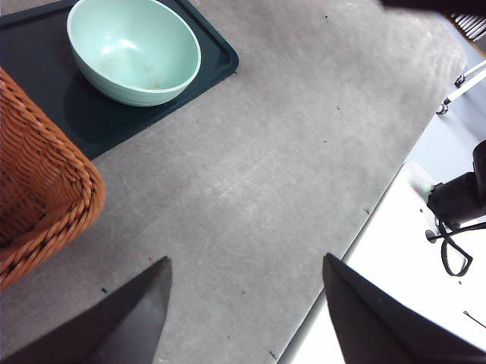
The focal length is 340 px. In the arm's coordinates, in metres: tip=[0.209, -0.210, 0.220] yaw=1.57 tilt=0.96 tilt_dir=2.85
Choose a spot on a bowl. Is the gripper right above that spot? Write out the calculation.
Bowl: pixel (137, 52)
Where the gripper would land: (158, 336)
Offset right in the image ~ -0.065 m
Offset up in the image ~ 0.283 m
Image right, in the arm's axes = (cos(yaw), sin(yaw)) = (cos(1.57), sin(1.57)) = (0.001, 1.000)
Image up, in the arm's axes = (-sin(yaw), cos(yaw)) = (-1.000, 0.001)
Move = offset right * image right + offset up * image up = -0.065 * (0.001, 1.000) + 0.283 * (-1.000, 0.001) = (-0.283, -0.065) m
Goal = tip + move = (0.209, -0.210) + (-0.283, -0.065) = (-0.074, -0.275) m
Distance to move = sqrt((-0.283)**2 + (-0.065)**2) = 0.290 m
Lined up (within 0.02 m)? 0.290 >= 0.02, so no
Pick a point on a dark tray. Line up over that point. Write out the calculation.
Dark tray: pixel (38, 58)
Where the gripper would land: (158, 336)
Offset right in the image ~ -0.150 m
Offset up in the image ~ 0.237 m
Image right, in the arm's axes = (cos(yaw), sin(yaw)) = (cos(1.57), sin(1.57)) = (0.001, 1.000)
Image up, in the arm's axes = (-sin(yaw), cos(yaw)) = (-1.000, 0.001)
Move = offset right * image right + offset up * image up = -0.150 * (0.001, 1.000) + 0.237 * (-1.000, 0.001) = (-0.237, -0.150) m
Goal = tip + move = (0.209, -0.210) + (-0.237, -0.150) = (-0.028, -0.360) m
Distance to move = sqrt((-0.237)**2 + (-0.150)**2) = 0.280 m
Lined up before moving (within 0.02 m)? 0.280 >= 0.02, so no
